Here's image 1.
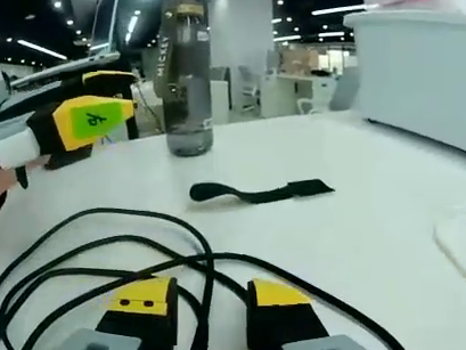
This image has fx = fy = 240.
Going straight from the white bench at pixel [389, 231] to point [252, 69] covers 467.4 cm.
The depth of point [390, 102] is 46.1 cm.
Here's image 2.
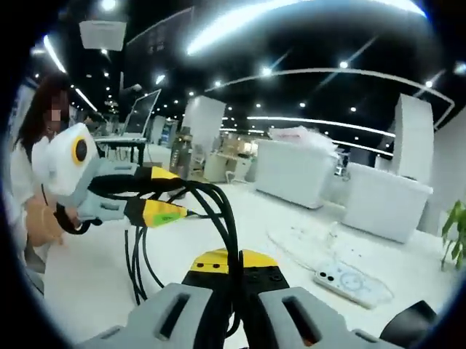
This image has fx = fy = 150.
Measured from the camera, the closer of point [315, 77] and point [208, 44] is point [208, 44].
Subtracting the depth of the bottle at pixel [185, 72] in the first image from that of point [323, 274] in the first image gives -14.6 cm.
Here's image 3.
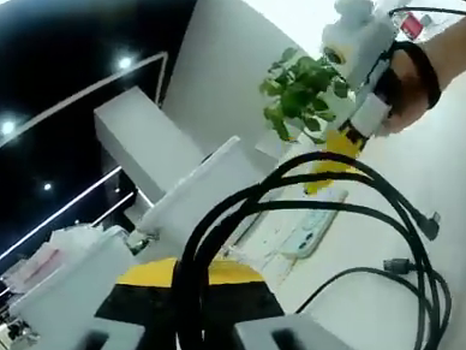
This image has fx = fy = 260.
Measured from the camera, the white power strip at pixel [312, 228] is 39.5 cm away.
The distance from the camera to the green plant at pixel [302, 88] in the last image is 79.0 cm.
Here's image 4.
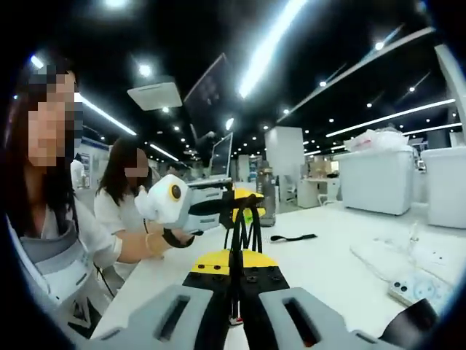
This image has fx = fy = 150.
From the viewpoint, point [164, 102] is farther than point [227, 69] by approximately 193.2 cm.
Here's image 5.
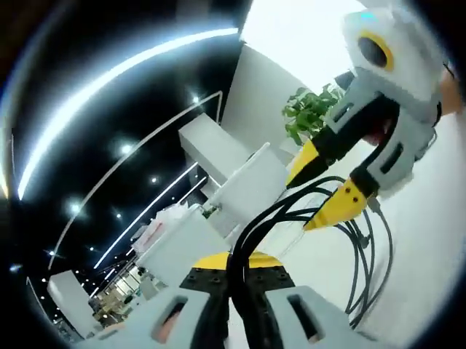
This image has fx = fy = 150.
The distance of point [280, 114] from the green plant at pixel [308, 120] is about 245.6 cm.
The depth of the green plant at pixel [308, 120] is 68.6 cm.
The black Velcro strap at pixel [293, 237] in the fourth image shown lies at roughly 41.3 cm from the camera.
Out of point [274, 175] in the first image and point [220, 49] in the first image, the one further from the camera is point [220, 49] in the first image.
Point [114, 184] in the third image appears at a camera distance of 514.2 cm.
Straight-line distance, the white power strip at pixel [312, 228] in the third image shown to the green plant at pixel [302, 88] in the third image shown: 55.0 cm.
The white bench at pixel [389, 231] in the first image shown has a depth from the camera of 16.9 cm.
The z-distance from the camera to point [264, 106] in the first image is 359.5 cm.
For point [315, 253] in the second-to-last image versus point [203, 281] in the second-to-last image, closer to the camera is point [203, 281] in the second-to-last image.
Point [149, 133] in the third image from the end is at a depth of 301.5 cm.
